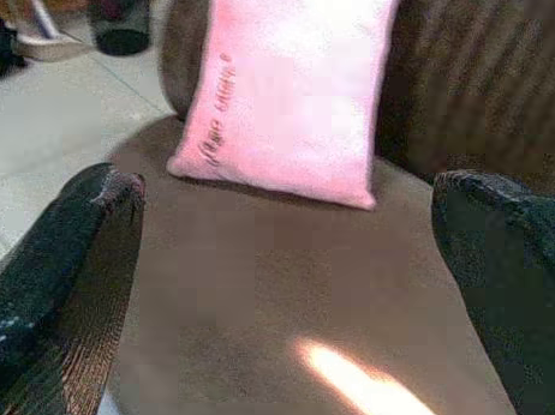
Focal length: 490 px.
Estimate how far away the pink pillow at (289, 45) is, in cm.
62.3
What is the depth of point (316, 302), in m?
0.51
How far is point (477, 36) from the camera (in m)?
0.63
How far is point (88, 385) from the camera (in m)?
0.07
